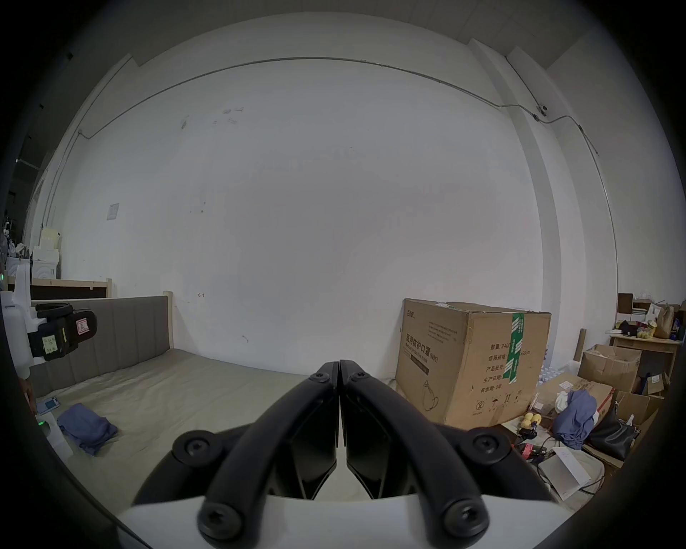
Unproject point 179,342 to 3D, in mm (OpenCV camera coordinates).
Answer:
(-1126, 466, 1050)

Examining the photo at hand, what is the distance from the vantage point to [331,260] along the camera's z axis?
3.745 feet

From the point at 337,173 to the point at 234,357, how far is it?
1313mm

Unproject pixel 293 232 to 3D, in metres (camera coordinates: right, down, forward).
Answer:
(-0.289, -0.247, 1.134)

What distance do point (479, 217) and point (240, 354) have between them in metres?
1.84

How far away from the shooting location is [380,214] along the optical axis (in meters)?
1.17

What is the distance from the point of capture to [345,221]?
115.4 centimetres

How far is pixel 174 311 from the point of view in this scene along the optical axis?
105.9 centimetres

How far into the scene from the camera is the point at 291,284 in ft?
3.68

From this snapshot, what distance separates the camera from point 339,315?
1.13 metres

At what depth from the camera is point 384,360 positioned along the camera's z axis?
1.14 metres

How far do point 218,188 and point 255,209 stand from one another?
0.35 metres

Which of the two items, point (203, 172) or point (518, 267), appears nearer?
point (203, 172)

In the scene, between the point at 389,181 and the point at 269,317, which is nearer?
the point at 269,317

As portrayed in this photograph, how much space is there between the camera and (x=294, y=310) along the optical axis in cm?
111.8

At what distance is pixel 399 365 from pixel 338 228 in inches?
34.61

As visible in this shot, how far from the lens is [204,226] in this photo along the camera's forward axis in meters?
1.10

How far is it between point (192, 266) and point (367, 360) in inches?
49.34

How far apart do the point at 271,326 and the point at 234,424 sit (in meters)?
0.62

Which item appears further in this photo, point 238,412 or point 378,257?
point 378,257

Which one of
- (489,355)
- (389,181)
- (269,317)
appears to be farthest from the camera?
(389,181)

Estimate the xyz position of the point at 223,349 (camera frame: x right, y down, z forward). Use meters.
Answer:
(-0.747, 0.466, 1.076)

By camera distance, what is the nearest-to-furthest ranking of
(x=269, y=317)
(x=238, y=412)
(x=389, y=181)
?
(x=238, y=412), (x=269, y=317), (x=389, y=181)
